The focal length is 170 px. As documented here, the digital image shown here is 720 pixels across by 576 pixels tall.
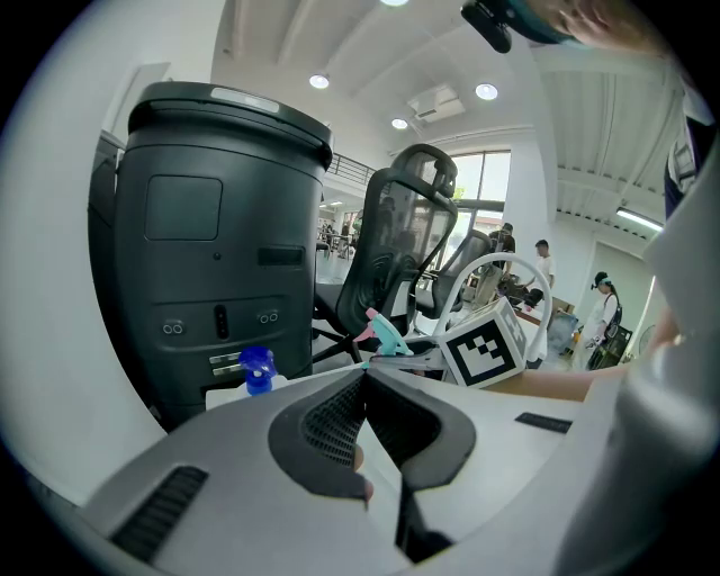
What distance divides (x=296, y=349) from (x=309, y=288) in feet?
0.668

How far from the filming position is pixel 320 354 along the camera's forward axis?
88.4 cm

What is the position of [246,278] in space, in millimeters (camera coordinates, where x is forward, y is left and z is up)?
(338, 256, 20)

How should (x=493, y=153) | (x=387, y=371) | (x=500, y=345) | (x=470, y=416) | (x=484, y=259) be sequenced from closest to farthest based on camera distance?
1. (x=470, y=416)
2. (x=387, y=371)
3. (x=500, y=345)
4. (x=484, y=259)
5. (x=493, y=153)

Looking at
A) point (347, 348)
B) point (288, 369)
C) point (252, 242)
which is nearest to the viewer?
point (252, 242)

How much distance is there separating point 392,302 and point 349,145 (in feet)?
19.921

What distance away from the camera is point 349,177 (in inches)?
196.98

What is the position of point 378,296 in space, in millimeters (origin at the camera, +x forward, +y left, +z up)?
(717, -72, -39)

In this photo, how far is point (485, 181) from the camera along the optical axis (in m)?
3.656

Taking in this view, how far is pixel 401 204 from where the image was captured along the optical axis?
520mm

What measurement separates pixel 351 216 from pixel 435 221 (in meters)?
5.010

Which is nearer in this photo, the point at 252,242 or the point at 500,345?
the point at 500,345

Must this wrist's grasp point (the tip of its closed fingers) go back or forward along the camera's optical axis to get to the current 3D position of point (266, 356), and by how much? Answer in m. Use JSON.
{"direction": "forward", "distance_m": 0.055}

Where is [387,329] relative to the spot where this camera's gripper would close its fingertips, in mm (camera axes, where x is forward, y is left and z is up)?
(137, -31, -9)

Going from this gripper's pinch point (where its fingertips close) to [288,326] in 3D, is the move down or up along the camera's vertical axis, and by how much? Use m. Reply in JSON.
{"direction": "down", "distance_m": 0.061}

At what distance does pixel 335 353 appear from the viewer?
3.018ft

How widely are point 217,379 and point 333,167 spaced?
5.883 m

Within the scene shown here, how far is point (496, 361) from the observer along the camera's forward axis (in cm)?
12.6

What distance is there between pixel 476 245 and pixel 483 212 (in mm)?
4482

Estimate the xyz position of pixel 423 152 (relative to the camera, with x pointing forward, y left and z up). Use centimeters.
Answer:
(47.3, -21.2, 46.3)

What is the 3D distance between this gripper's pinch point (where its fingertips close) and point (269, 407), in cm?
7.0

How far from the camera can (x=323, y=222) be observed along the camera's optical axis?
5091 mm

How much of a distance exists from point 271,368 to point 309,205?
1.272 ft

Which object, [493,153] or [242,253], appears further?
[493,153]

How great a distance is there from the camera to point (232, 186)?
0.838 ft

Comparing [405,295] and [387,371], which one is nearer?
[387,371]

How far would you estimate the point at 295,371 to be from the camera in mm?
524
